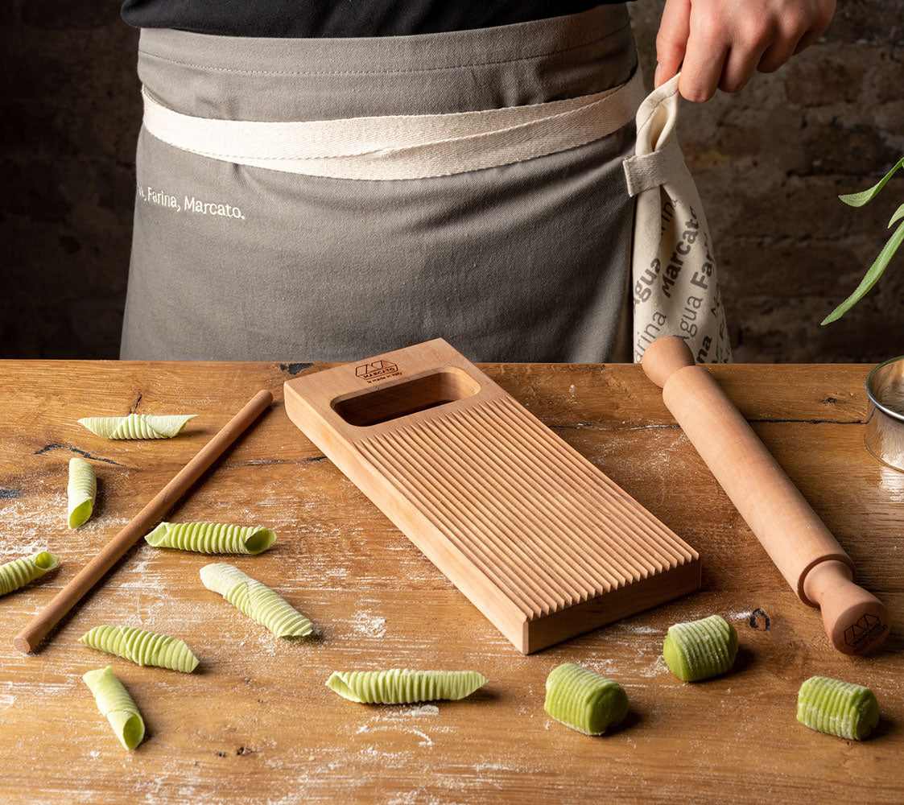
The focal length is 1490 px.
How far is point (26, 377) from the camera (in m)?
0.89
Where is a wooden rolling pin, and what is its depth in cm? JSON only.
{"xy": [767, 498], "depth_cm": 72.5}
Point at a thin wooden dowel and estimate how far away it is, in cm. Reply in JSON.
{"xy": [139, 526], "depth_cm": 74.2}
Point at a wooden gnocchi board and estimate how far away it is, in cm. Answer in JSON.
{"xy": [491, 494], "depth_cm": 72.9}
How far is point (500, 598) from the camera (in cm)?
66.8
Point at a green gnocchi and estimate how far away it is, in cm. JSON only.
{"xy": [403, 685], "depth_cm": 64.0}
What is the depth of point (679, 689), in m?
0.65
